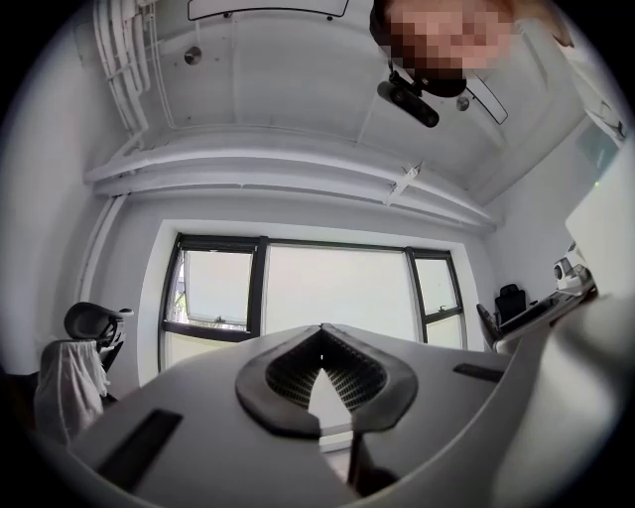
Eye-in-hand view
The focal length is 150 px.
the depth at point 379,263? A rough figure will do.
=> 1.6m
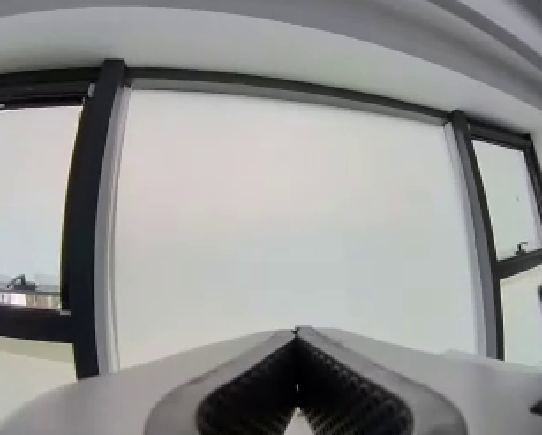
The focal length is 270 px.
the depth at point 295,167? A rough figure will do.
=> 1.0m
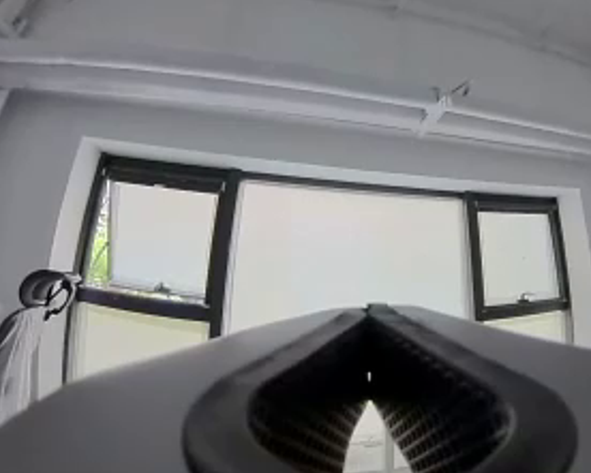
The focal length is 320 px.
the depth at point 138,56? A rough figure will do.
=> 1.3m
